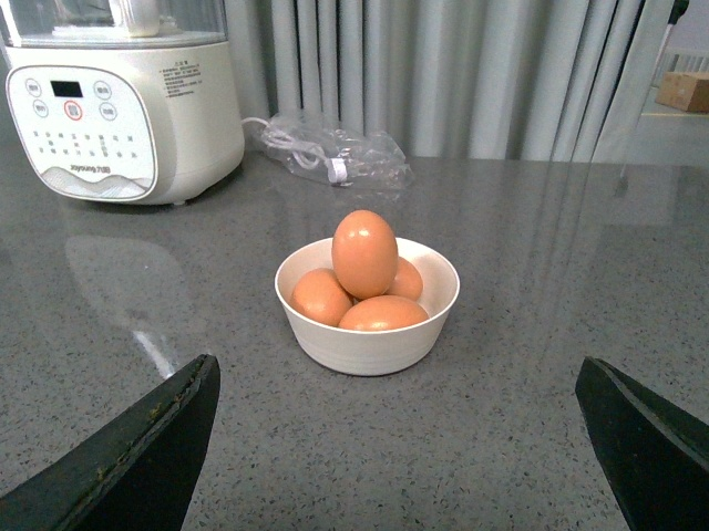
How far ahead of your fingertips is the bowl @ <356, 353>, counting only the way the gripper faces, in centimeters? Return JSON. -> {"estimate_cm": 11.9}
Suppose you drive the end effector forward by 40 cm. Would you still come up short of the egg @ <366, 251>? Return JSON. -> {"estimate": false}
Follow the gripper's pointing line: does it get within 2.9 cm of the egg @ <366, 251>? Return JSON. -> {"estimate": false}
